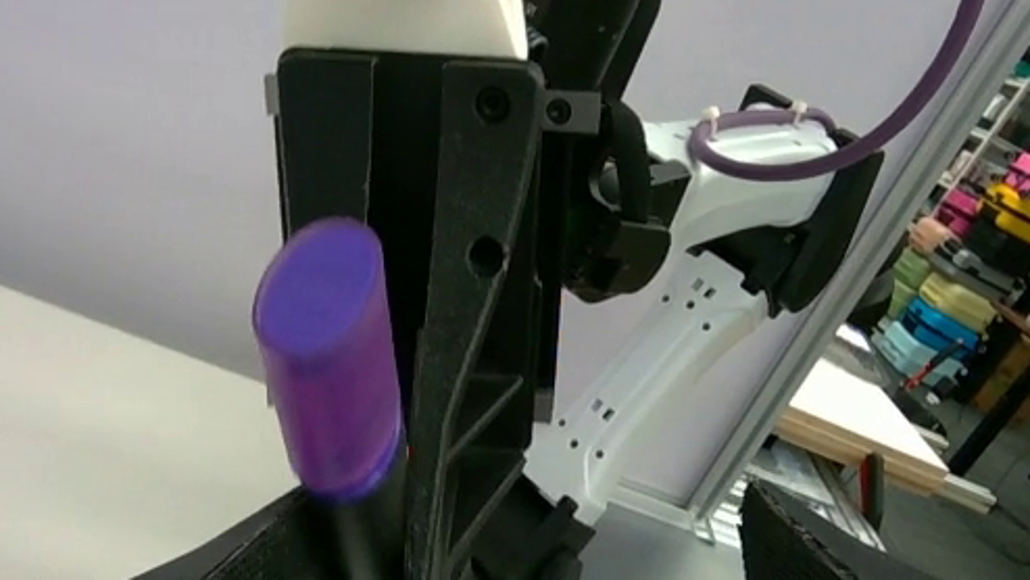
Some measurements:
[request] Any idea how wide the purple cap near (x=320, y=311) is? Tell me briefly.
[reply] Probably around 1.9 centimetres.
